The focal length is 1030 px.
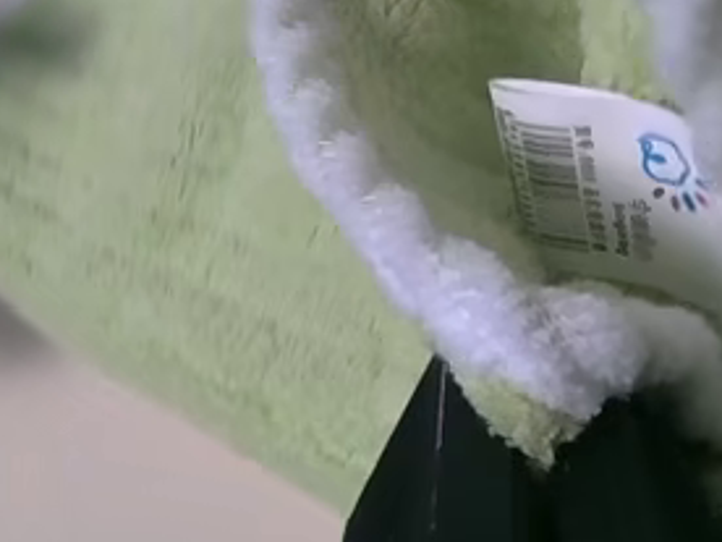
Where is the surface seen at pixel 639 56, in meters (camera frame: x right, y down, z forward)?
(0.032, -0.025, 0.118)

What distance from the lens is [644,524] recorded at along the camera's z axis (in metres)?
0.084

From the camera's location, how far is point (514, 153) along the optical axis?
12.2cm

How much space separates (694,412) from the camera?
106 millimetres

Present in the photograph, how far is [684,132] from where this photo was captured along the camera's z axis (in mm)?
109

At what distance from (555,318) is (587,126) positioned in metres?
0.028

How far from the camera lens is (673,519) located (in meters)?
0.085

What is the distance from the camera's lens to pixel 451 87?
127mm

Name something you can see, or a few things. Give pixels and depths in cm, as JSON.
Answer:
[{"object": "small white label", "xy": [595, 179], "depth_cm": 11.7}]

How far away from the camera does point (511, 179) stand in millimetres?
124

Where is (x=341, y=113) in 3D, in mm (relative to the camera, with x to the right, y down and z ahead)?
(-2, -17, 112)

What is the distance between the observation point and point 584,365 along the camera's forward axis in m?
0.097

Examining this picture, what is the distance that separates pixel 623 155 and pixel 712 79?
1.3cm
